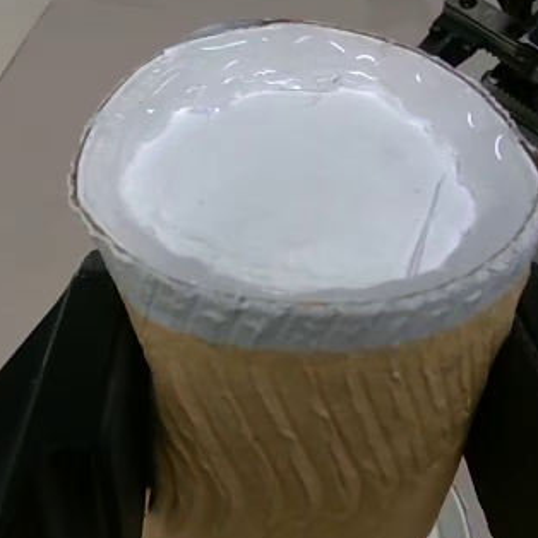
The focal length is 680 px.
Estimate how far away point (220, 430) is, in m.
0.064
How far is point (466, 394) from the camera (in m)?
0.069
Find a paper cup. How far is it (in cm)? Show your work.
Position in the image: (312, 208)
Endpoints: (132, 318), (511, 318)
Apparent size = 511 - 132 = 379 px
True size ≈ 3.8 cm
Depth = focal length · true size / apparent size = 680 · 3.8 / 379 = 6.8 cm
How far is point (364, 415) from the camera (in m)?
0.062
